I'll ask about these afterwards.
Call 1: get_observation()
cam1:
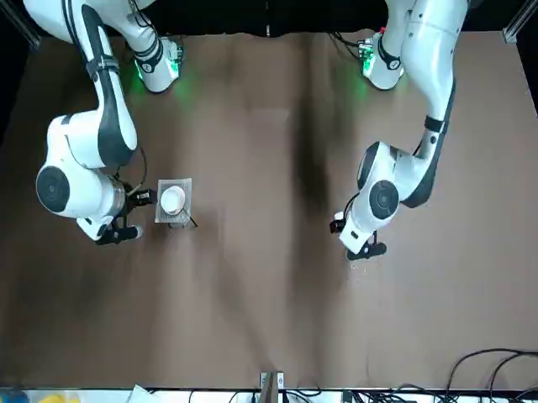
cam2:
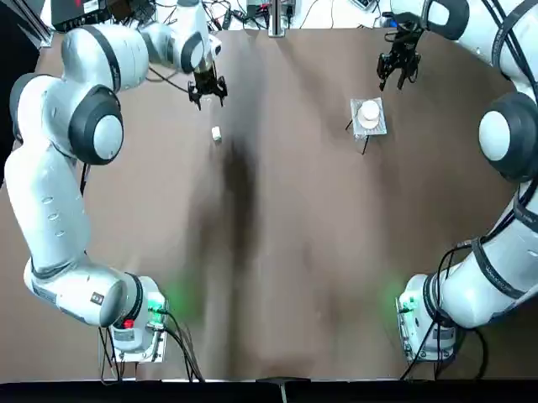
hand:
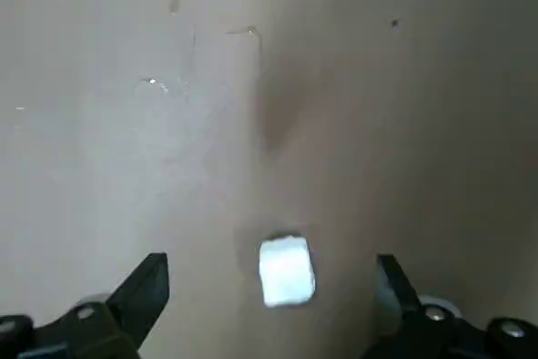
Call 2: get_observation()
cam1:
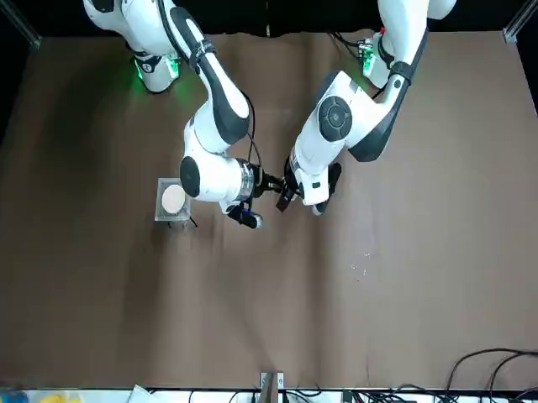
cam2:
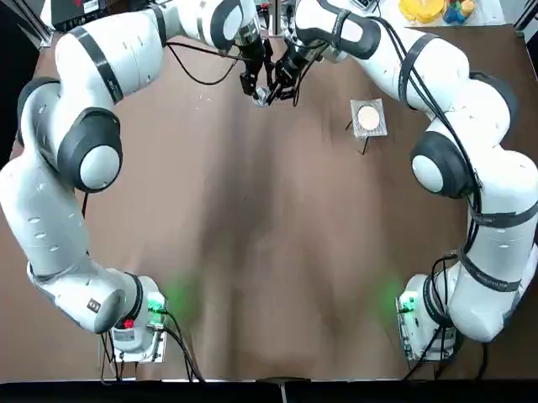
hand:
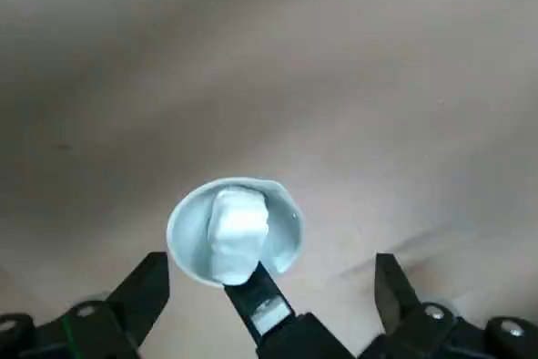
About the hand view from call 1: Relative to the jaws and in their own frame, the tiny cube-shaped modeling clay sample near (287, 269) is 0.3 centimeters right, 4.0 centimeters down and 7.0 centimeters forward.
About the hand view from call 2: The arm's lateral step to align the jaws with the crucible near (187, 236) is 5.3 centimeters left.
